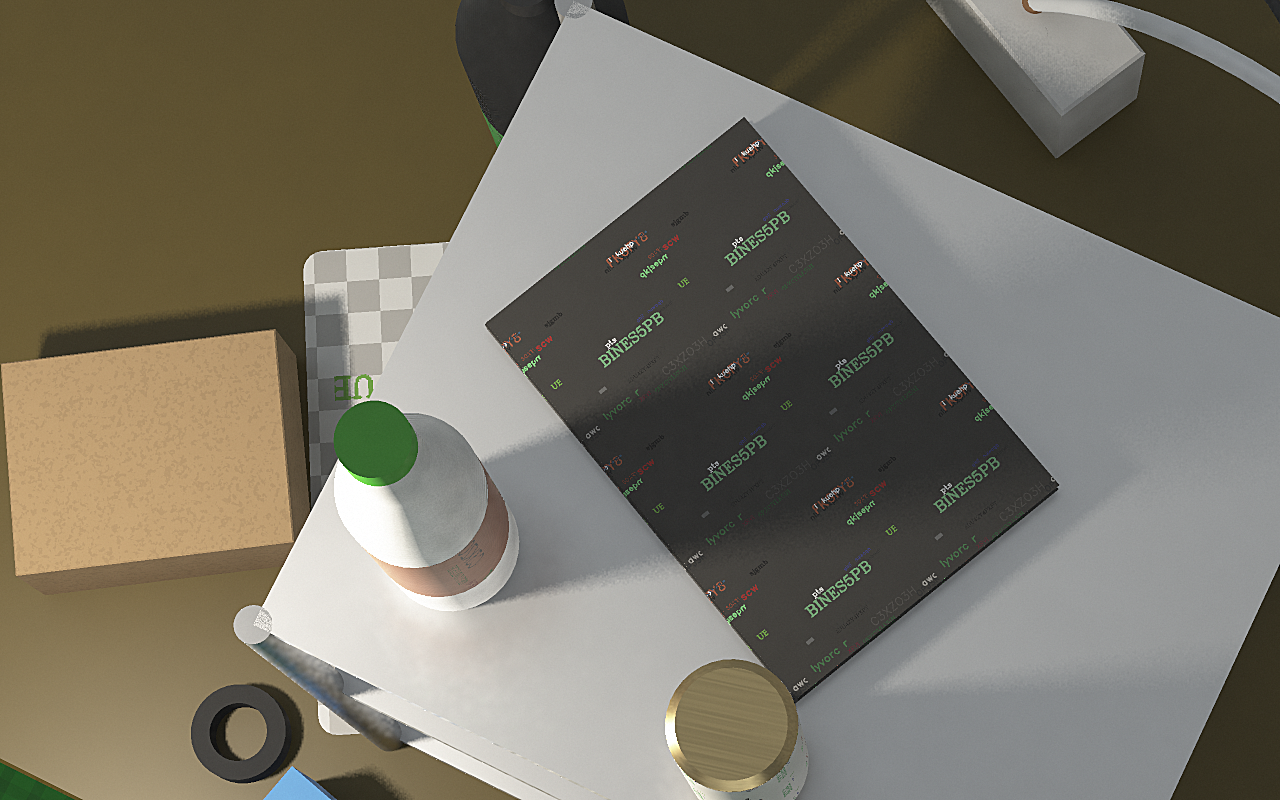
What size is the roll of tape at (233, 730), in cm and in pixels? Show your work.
Real span ≈ 5.6 cm
Endpoints: (196, 711), (285, 756)
Apparent span = √((285 − 196)² + (756 − 711)²) = 100 px
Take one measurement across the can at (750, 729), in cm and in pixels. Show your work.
Real span ≈ 5.4 cm
Endpoints: (665, 729), (801, 729)
Apparent span = 801 − 665 = 136 px
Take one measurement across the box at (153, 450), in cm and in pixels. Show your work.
Real span ≈ 13.1 cm
Endpoints: (141, 346), (169, 579)
Apparent span = √((169 − 141)² + (579 − 346)²) = 235 px
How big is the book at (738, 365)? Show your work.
Real span ≈ 21.8 cm
Endpoints: (617, 218), (927, 595)
Apparent span = √((927 − 617)² + (595 − 218)²) = 488 px
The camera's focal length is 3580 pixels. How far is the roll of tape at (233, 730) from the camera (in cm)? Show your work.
Distance from the camera = focal length × real span / apparent span = 3580 × 5.6 / 100 = 200.5 cm
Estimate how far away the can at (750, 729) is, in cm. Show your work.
Distance from the camera = focal length × real span / apparent span = 3580 × 5.4 / 136 = 142.1 cm
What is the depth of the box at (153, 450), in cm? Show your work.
Distance from the camera = focal length × real span / apparent span = 3580 × 13.1 / 235 = 199.6 cm
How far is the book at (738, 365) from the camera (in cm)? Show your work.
Distance from the camera = focal length × real span / apparent span = 3580 × 21.8 / 488 = 159.9 cm
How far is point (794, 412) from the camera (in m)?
1.568
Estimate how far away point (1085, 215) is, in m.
2.010
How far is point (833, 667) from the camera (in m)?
1.543
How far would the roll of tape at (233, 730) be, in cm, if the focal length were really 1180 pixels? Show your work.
Distance from the camera = focal length × real span / apparent span = 1180 × 5.6 / 100 = 66.1 cm
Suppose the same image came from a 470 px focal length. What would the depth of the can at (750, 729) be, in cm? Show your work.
Distance from the camera = focal length × real span / apparent span = 470 × 5.4 / 136 = 18.7 cm
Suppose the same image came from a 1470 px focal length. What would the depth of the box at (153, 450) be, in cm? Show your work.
Distance from the camera = focal length × real span / apparent span = 1470 × 13.1 / 235 = 81.9 cm
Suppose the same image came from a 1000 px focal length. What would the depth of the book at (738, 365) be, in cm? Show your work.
Distance from the camera = focal length × real span / apparent span = 1000 × 21.8 / 488 = 44.7 cm
